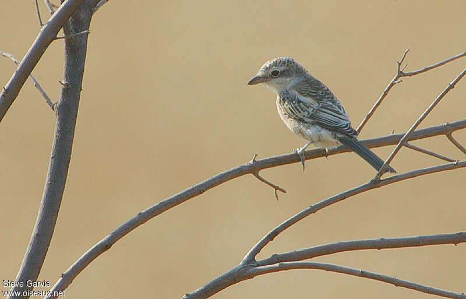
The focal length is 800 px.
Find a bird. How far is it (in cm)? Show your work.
Pixel: (311, 109)
Opposite edges: (264, 64), (395, 172)
Apparent size = √((395 − 264)² + (172 − 64)²) = 170 px
Physical size ≈ 16.9 cm
Depth = focal length × physical size ÷ apparent size = 800 × 16.9 ÷ 170 = 79.5 cm
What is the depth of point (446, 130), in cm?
56.7
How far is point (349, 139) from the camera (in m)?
0.708
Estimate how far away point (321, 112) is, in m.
0.771
